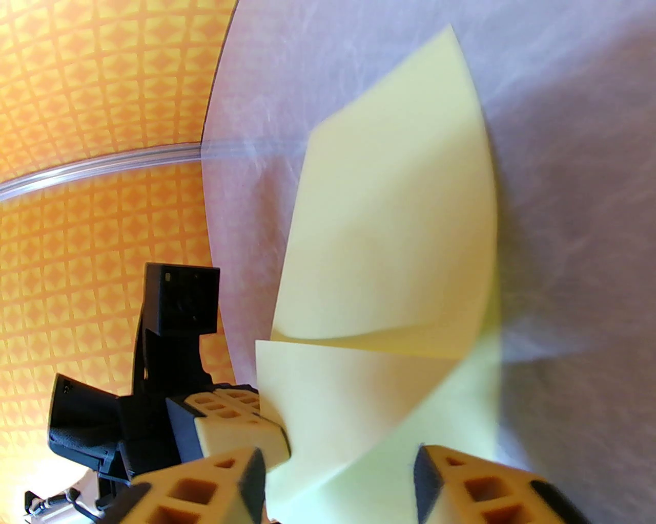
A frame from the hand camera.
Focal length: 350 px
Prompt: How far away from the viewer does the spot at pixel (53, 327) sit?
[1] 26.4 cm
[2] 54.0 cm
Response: [2]

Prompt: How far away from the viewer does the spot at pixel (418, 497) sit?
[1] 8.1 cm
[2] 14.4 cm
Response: [1]

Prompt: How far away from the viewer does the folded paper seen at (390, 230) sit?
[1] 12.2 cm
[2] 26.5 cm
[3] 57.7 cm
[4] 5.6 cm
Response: [1]

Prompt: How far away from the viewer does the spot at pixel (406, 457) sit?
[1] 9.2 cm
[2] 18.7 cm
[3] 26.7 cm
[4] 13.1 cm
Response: [4]

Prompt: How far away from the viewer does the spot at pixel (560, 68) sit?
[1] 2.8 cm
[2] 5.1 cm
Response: [2]

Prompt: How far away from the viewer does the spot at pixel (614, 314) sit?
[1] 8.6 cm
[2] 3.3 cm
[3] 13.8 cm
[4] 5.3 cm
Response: [4]

